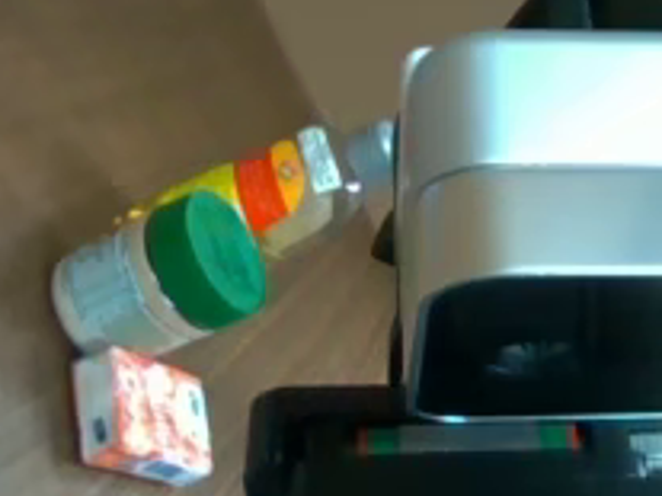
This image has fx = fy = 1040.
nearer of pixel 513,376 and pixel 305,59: pixel 513,376
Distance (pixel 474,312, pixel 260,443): 6.2 centimetres
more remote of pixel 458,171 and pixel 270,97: pixel 270,97
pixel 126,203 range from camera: 61.0 centimetres
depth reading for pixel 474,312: 8.4 centimetres
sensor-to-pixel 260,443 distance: 13.8 centimetres
